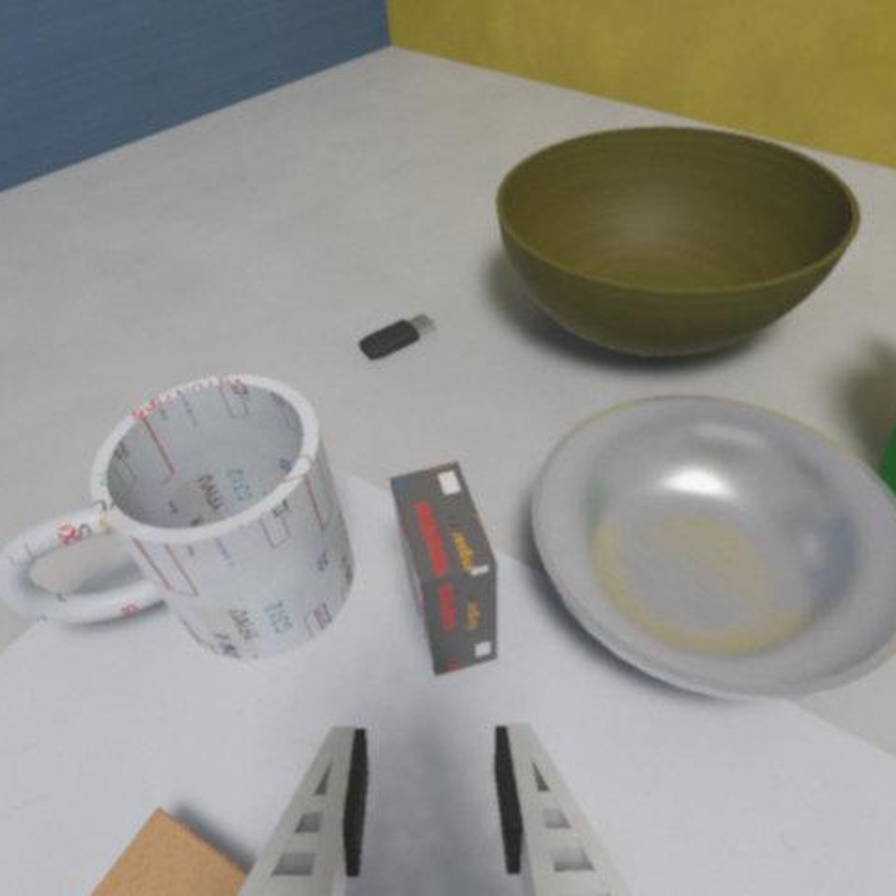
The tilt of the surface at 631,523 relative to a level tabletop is 2°.
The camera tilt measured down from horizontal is 47°.
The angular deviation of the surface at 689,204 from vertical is 31°.
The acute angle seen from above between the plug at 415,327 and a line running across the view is 35°.
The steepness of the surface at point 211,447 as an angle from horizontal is 90°.
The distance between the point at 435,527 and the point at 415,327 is 183 mm.
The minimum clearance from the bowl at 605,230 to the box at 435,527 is 108 mm.
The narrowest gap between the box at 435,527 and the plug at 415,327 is 134 mm.
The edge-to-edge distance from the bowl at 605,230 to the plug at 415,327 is 51 mm.
